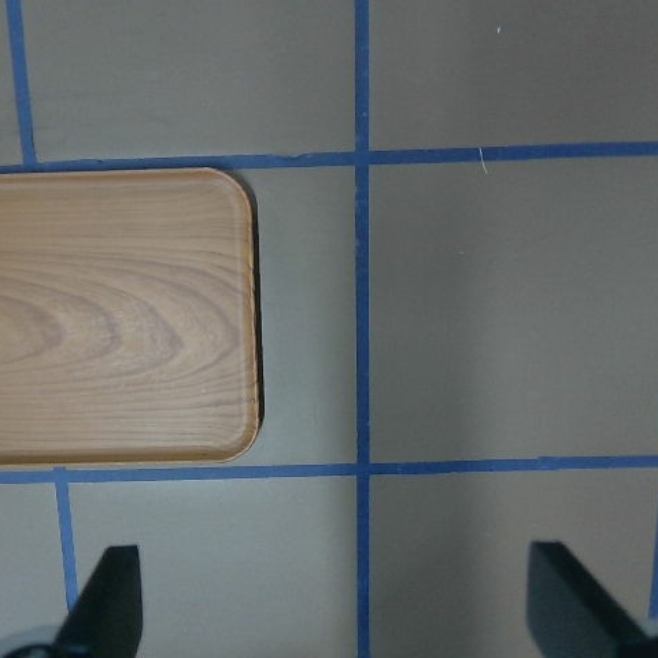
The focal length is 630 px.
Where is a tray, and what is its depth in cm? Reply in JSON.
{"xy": [44, 318], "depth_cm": 48.5}
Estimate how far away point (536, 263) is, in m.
0.473
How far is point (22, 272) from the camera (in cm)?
47.8
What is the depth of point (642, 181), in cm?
46.1
